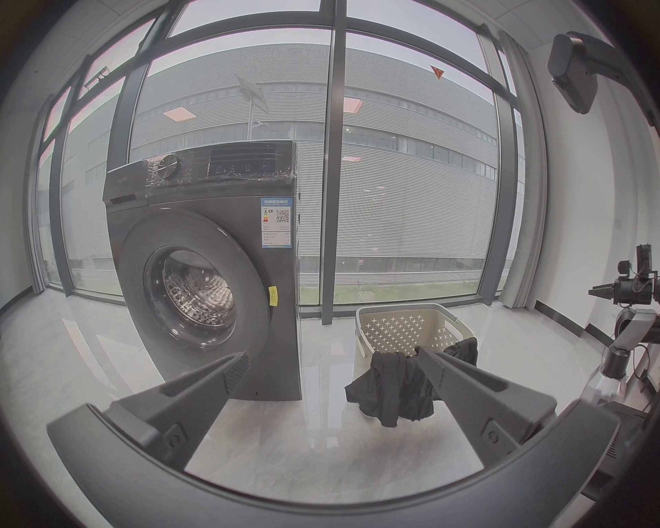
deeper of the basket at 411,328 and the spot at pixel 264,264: the basket at 411,328
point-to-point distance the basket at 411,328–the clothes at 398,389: 348 mm
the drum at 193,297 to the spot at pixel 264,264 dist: 342 mm
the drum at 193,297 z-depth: 501 mm
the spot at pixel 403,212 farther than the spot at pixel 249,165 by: 749 mm
